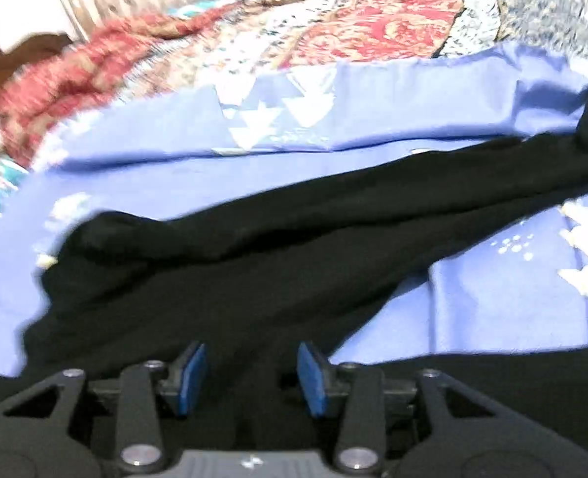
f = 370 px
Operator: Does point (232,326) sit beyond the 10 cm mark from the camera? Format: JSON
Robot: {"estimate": true}
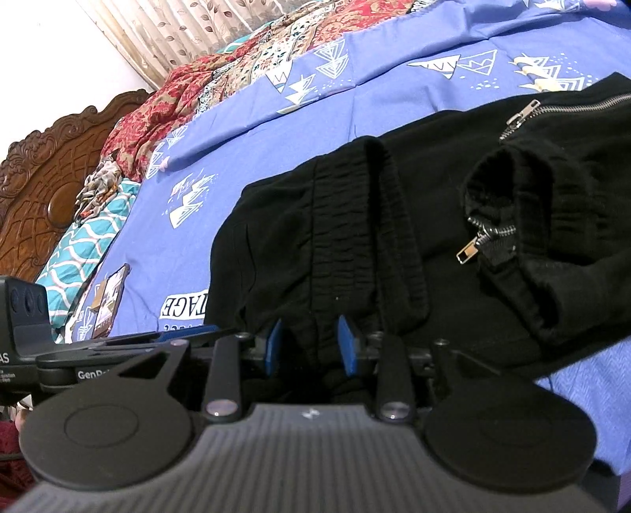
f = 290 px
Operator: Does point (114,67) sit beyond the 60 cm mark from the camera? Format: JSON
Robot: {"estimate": true}
